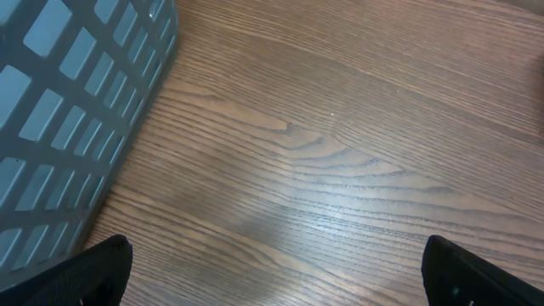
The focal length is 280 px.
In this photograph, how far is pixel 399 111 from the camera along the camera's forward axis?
0.303 meters

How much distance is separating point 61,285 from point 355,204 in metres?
0.252

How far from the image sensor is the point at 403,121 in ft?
0.988

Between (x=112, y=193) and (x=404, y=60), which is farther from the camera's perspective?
(x=404, y=60)

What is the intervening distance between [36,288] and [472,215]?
0.344 m

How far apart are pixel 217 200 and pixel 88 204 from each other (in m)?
0.106

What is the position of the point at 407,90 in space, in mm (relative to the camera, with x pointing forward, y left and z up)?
(309, -152, 71)

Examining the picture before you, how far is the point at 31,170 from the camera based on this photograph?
0.462ft

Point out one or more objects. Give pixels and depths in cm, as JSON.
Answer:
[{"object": "basket", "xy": [59, 110], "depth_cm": 14.4}]

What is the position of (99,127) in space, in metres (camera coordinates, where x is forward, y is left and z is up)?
(0.187, 0.118, 0.018)

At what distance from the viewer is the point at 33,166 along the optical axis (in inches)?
5.52

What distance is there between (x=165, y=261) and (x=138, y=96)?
0.151 m

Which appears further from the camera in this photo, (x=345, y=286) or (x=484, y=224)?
(x=484, y=224)

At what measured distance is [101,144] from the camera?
0.198 metres

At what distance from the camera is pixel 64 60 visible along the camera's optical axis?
0.135 metres

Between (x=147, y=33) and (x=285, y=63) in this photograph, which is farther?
(x=285, y=63)

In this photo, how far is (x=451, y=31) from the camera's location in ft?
1.080

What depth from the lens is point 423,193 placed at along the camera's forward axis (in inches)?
11.24
